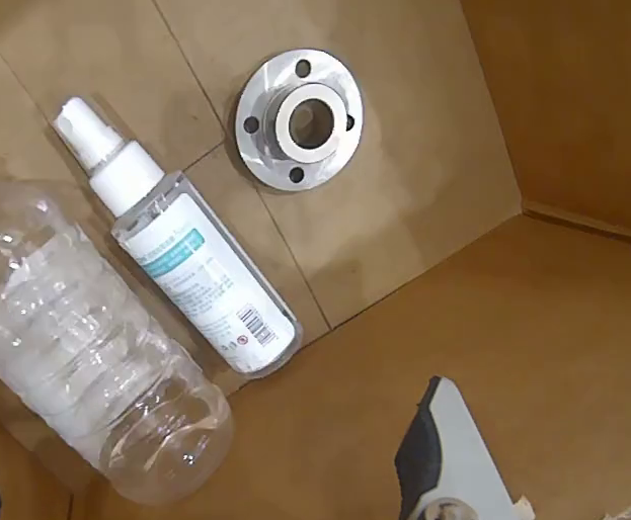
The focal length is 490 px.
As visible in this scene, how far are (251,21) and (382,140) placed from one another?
0.081 meters

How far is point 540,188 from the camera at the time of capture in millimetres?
277

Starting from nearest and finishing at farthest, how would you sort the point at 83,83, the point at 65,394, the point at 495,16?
the point at 65,394
the point at 83,83
the point at 495,16

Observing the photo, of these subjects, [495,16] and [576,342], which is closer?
[576,342]

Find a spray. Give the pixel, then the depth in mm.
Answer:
(188, 259), 199 mm

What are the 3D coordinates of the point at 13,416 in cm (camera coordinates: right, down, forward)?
(-15.9, 8.1, 22.1)

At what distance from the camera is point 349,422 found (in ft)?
0.681

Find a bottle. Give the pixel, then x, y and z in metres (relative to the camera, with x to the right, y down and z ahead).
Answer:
[62, 326], at (-0.099, 0.024, 0.176)

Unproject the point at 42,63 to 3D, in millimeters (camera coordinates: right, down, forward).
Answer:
(-116, -88, 204)

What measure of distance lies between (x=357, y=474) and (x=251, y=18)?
0.197m

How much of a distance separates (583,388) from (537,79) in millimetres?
137

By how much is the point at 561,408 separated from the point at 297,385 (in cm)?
11.0

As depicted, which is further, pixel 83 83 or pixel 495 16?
pixel 495 16

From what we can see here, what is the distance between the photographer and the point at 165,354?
201 mm

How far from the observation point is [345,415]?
0.213 meters

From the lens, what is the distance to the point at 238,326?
21.2 cm

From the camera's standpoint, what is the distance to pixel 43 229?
0.180 meters

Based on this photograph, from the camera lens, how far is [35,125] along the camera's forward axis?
207 millimetres

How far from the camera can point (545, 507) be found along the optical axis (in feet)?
0.489
